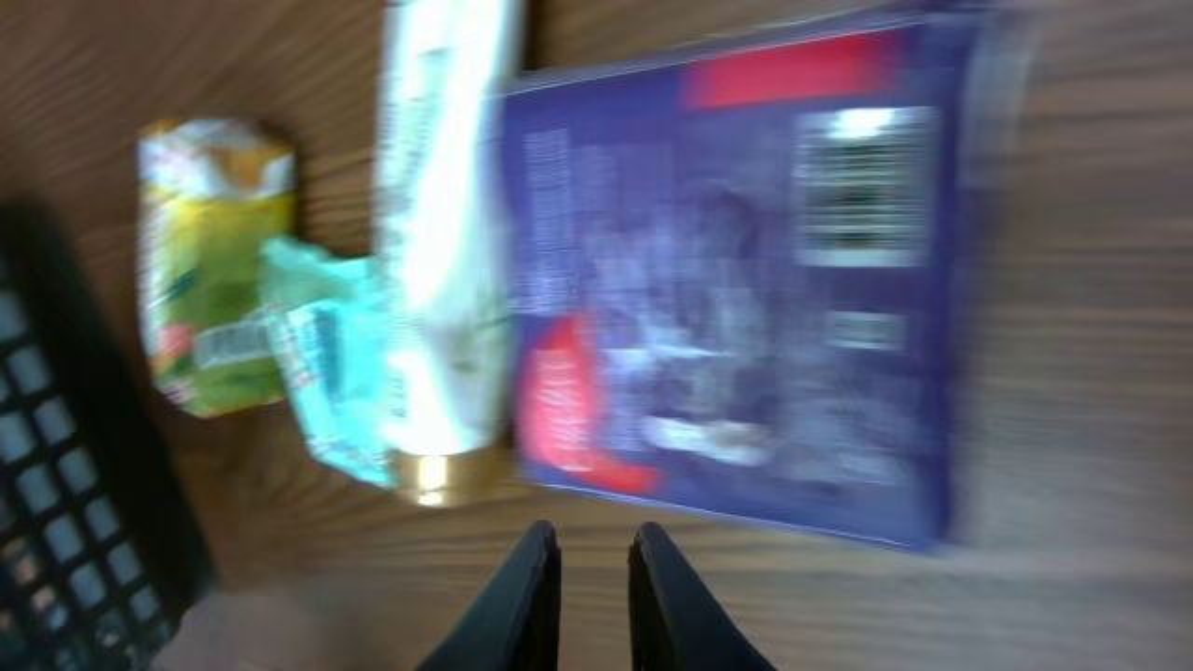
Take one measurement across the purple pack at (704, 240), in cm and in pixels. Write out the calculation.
Physical span ≈ 11.2 cm
Edges: (511, 214), (971, 278)
Span in the image = √((971 − 511)² + (278 − 214)²) = 464 px
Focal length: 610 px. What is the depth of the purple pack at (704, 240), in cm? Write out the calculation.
Distance = focal length × physical span / span in the image = 610 × 11.2 / 464 = 14.7 cm
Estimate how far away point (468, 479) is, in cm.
24.8
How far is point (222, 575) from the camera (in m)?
0.48
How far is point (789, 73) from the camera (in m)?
0.13
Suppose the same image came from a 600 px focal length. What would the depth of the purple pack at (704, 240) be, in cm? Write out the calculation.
Distance = focal length × physical span / span in the image = 600 × 11.2 / 464 = 14.5 cm
